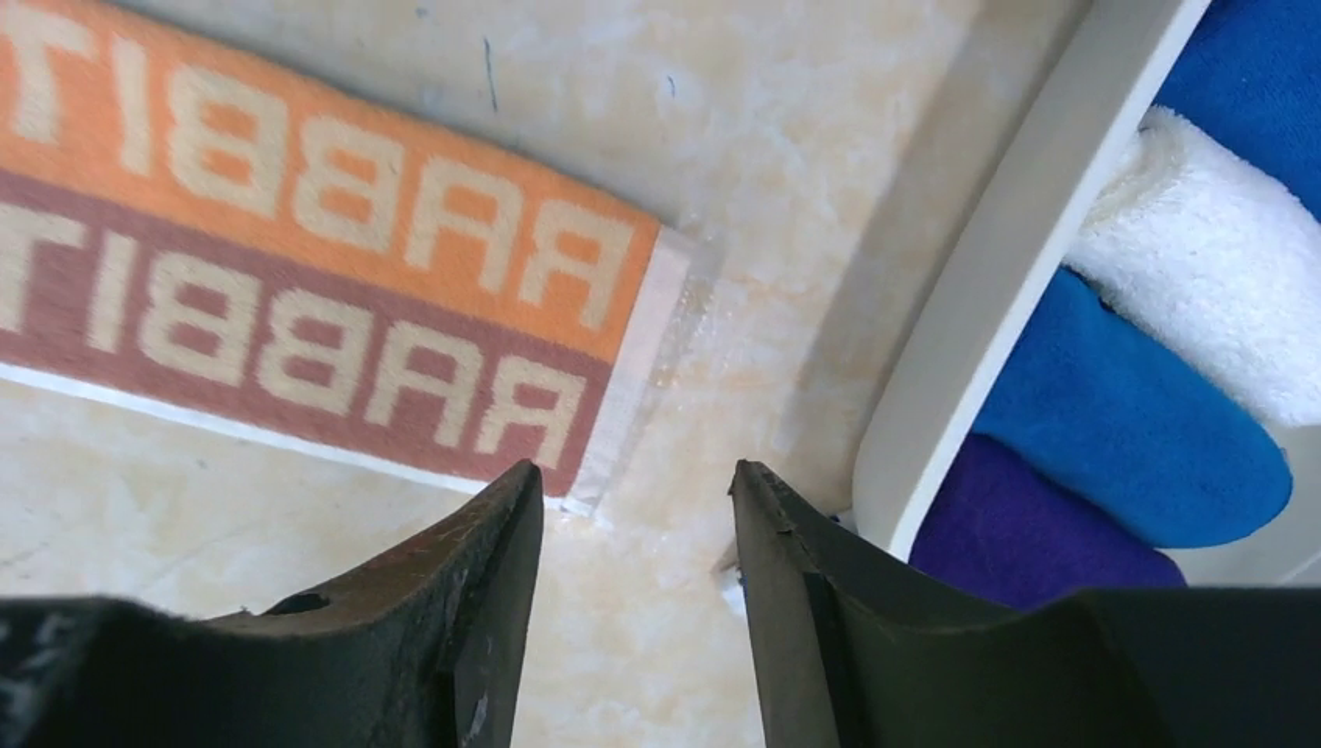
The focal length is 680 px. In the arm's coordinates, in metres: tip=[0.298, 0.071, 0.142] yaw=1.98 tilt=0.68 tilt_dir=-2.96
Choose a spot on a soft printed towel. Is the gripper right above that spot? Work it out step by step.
Soft printed towel: pixel (1103, 409)
Spot straight below the gripper: (589, 363)
Error right in the image ≈ 0.176 m
Error up in the image ≈ -0.008 m
Image right, in the arm's axes = (cos(yaw), sin(yaw)) = (cos(1.98), sin(1.98)) = (-0.398, 0.917)
Image up, in the arm's axes = (-sin(yaw), cos(yaw)) = (-0.917, -0.398)
Move = error right × image right + error up × image up = 0.176 × (-0.398, 0.917) + (-0.008) × (-0.917, -0.398) = (-0.063, 0.165) m
Target = tip + move = (0.298, 0.071) + (-0.063, 0.165) = (0.235, 0.236) m
Length of the move = √((-0.063)² + 0.165²) = 0.177 m
Lined up (within 0.02 m)? 0.177 ≥ 0.02, so no
